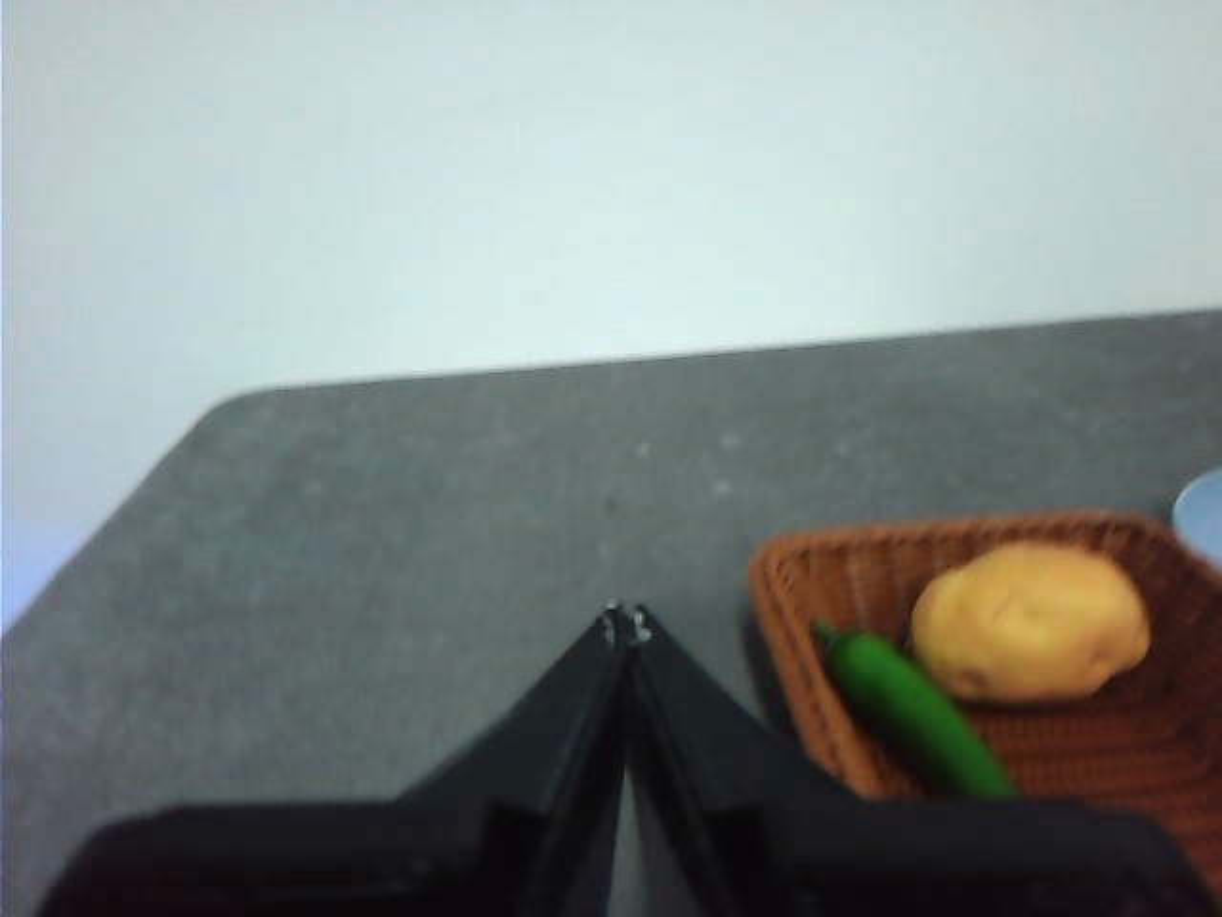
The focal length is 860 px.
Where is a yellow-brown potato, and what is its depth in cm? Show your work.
Position in the image: (1033, 621)
Endpoints: (1030, 543), (1030, 700)
Size in the image = 700 - 543 = 157 px
Actual size: about 6.5 cm
Distance from the camera = focal length * actual size / size in the image = 860 * 6.5 / 157 = 35.6 cm
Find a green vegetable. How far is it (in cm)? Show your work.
Position in the image: (888, 692)
Endpoints: (884, 740), (937, 688)
Size in the image = sqrt((937 - 884)^2 + (740 - 688)^2) = 74 px
Actual size: about 2.9 cm
Distance from the camera = focal length * actual size / size in the image = 860 * 2.9 / 74 = 33.7 cm
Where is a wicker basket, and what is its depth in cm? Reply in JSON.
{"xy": [1138, 746], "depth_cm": 34.6}
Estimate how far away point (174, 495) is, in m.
0.614
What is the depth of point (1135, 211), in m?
0.799
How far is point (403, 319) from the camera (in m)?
0.786
